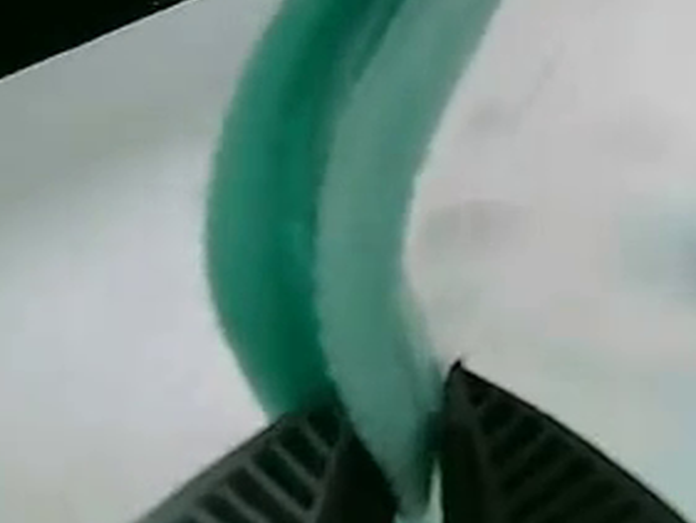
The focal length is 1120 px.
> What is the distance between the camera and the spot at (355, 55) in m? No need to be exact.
0.10 m.
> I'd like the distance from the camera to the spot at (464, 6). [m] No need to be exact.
0.10 m.
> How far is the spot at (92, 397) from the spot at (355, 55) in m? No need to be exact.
0.28 m.
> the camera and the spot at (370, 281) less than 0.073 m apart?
Nope.
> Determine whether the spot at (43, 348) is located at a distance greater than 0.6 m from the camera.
Nope.
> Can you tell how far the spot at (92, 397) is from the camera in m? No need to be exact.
0.36 m.
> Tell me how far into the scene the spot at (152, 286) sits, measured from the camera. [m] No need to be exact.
0.39 m.
